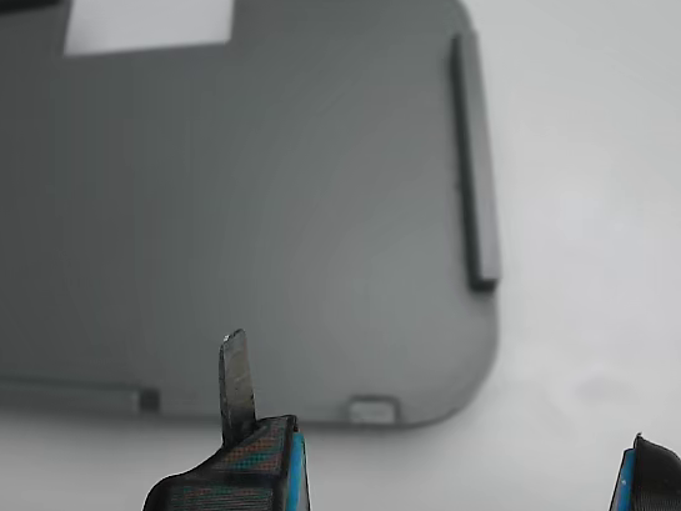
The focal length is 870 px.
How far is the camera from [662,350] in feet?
0.971

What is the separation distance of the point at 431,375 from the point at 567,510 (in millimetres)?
86

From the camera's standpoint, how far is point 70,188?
281 millimetres

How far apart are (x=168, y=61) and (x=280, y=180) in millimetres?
63

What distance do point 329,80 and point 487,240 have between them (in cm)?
7.9

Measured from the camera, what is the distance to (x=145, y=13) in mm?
344

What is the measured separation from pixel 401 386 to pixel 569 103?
5.59 inches

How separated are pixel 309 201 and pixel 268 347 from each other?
47mm

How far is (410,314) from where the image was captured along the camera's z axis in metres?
0.255

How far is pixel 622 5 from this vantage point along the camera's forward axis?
1.090ft

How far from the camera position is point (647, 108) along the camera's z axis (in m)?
0.319

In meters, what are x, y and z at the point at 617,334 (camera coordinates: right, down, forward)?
(0.101, 0.028, 0.300)

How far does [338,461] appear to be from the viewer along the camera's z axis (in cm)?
30.1

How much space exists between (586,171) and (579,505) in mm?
125

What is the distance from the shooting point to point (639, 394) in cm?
29.3

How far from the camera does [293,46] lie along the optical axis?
0.929 ft

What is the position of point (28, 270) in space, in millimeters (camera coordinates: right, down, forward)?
(-107, 5, 275)

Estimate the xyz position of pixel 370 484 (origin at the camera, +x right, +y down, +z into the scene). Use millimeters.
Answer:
(10, 81, 297)
